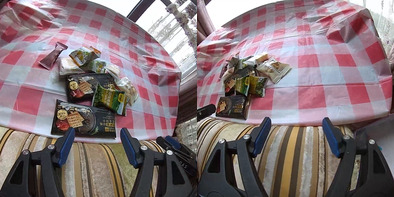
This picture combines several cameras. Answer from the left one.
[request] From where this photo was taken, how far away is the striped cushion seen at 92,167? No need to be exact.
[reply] About 0.10 m from the camera.
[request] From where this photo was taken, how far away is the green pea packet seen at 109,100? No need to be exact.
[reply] About 0.20 m from the camera.
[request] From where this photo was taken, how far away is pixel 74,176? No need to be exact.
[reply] About 0.08 m from the camera.
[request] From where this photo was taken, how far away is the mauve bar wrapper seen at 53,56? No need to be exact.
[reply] About 0.19 m from the camera.
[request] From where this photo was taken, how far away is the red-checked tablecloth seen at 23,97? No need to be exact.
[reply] About 0.14 m from the camera.
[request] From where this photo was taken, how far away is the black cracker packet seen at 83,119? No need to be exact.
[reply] About 0.16 m from the camera.
